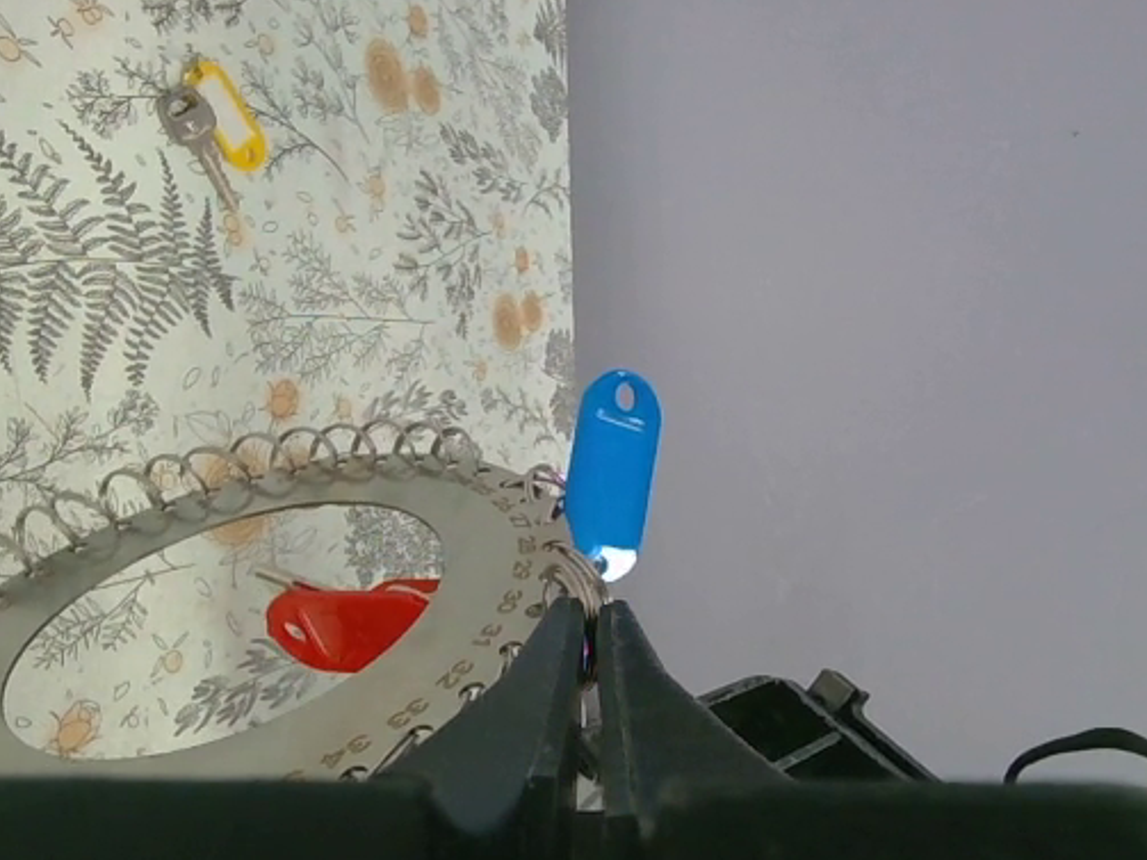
Input: Roughly how far is the blue-tagged key seen at (x=619, y=420) from the small yellow key seen at (x=240, y=138) in the actual scene in inches? No need to be exact. Write numbers in words.
Output: twelve inches
Input: Can you tell me which is farther away, the small yellow key seen at (x=240, y=138) or the blue-tagged key seen at (x=619, y=420)?
Output: the small yellow key
